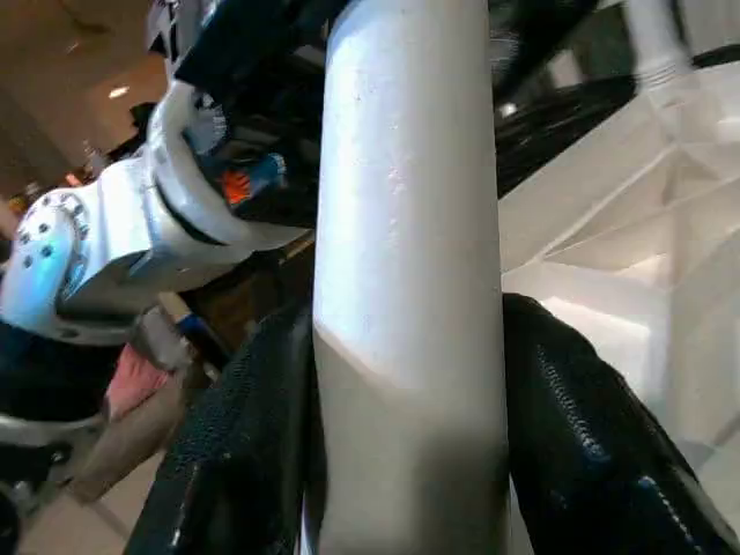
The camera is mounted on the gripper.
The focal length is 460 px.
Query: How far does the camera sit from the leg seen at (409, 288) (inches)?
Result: 3.3
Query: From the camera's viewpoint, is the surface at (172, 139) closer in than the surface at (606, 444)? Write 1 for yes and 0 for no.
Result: 0
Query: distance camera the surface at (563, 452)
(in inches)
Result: 2.7
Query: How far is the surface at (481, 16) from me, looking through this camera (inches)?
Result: 3.9
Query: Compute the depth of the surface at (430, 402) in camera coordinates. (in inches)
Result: 3.1
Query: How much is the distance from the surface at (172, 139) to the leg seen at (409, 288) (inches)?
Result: 5.5
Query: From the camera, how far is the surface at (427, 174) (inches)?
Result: 3.5
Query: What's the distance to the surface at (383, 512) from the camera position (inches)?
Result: 3.0
